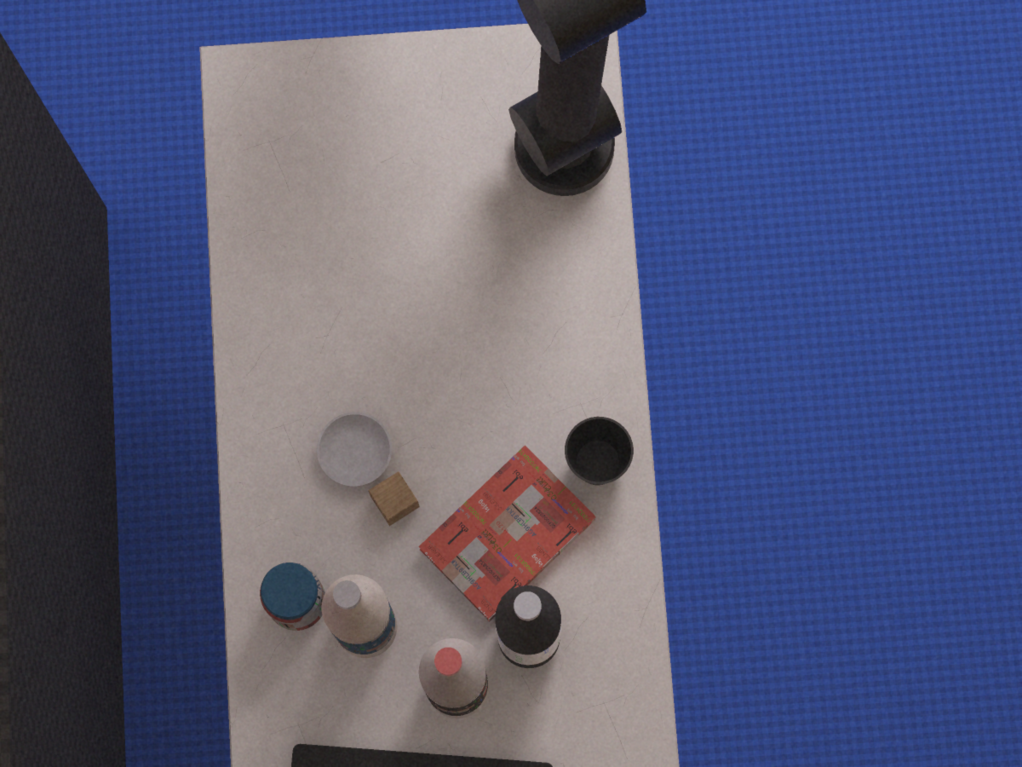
How far off is point <631, 18> from whoever took this picture?
250 cm
Depth to point <570, 216>, please.
304 cm
So how far is the jar @ <292, 596> from the cup @ <599, 450>?
43 cm
So how far away from us is the bowl @ <354, 448> in this picture?
297 cm
